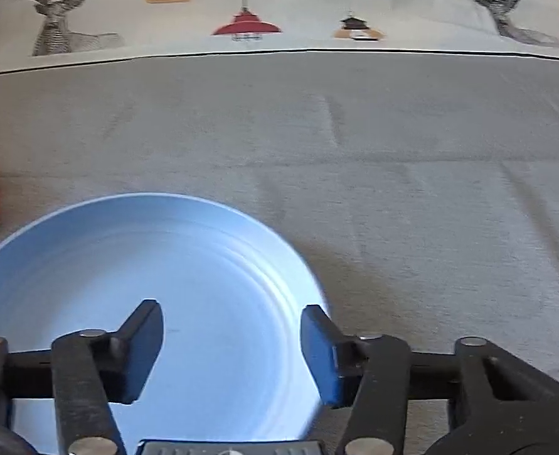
Please report the distance between the lens and the plate at (86, 258). Answer: Roughly 10.3 in.
How far is pixel (350, 203) from the plate at (86, 258)? Answer: Roughly 6.8 in.
Please tell me the depth of the cloth at (425, 183) as seen from the camera. Answer: Roughly 13.1 in.
